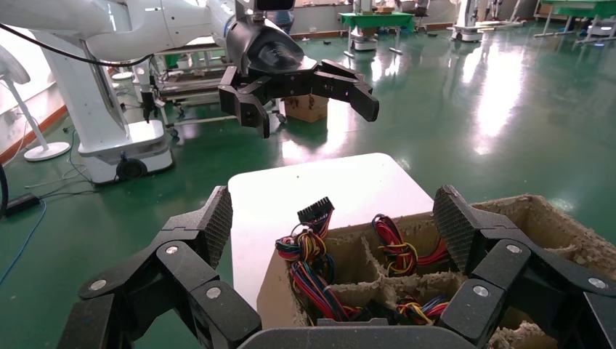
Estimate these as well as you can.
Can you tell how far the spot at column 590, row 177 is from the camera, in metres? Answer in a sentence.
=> Looking through the camera, the spot at column 590, row 177 is about 2.3 m away.
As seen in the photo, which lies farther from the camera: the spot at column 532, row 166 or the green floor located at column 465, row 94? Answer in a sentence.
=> In this photo, of the spot at column 532, row 166 and the green floor located at column 465, row 94, the more distant one is the green floor located at column 465, row 94.
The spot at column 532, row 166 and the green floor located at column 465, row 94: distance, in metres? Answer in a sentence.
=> The estimated distance from the green floor located at column 465, row 94 to the spot at column 532, row 166 is 1.6 m.
